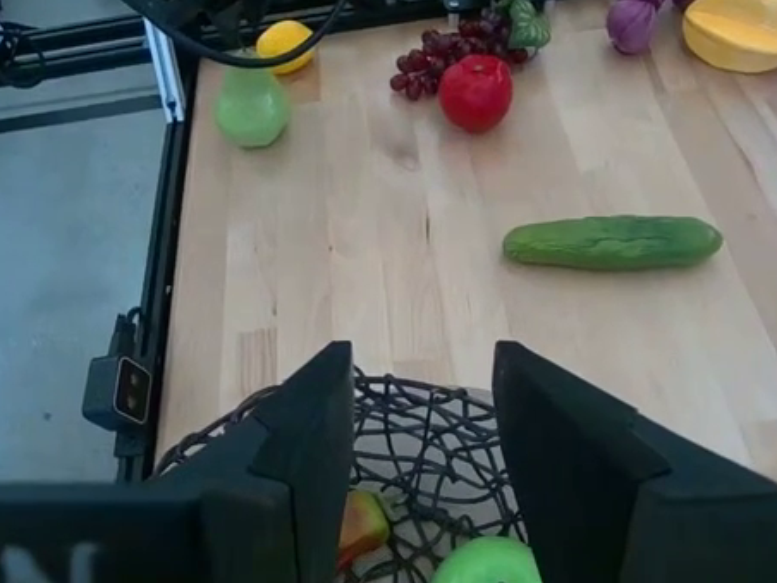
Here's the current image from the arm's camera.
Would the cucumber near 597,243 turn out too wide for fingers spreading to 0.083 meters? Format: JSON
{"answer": false}

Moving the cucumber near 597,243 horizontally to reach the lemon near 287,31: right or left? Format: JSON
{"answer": "left"}

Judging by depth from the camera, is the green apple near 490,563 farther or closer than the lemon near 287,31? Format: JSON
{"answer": "closer"}

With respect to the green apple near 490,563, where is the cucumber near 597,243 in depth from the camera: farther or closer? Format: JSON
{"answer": "farther"}

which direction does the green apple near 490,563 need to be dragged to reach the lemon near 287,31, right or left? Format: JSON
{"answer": "left"}

